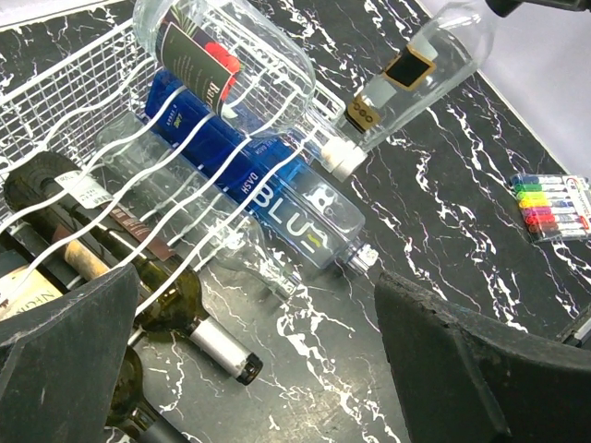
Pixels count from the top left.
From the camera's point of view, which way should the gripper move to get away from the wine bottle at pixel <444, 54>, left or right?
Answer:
left
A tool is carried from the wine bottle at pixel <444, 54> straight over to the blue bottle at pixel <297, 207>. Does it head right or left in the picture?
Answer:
left
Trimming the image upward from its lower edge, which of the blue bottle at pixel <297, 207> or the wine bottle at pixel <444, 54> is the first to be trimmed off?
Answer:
the blue bottle
